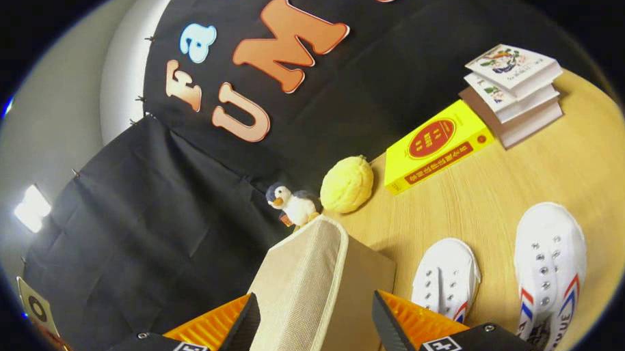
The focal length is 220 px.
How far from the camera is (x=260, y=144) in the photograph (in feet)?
3.21

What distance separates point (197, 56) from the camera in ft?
2.37

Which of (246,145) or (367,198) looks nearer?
(367,198)

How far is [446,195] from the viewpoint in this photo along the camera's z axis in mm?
345

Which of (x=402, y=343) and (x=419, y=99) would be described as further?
(x=419, y=99)

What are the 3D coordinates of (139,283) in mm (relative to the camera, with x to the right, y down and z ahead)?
(-810, 528, 685)

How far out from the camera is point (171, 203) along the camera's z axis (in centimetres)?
97.3

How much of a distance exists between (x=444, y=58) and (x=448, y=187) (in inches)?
17.43

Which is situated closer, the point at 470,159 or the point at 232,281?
the point at 470,159

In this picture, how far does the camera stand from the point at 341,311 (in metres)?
0.21

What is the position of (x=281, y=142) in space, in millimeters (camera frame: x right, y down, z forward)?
(-129, -161, 927)

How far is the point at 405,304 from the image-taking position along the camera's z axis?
0.341ft

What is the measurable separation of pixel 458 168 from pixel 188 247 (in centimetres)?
111.4

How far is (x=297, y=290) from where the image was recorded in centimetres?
20.3

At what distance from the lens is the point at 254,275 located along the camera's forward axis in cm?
99.5

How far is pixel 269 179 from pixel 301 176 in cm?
19.0

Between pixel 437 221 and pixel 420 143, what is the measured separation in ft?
0.76
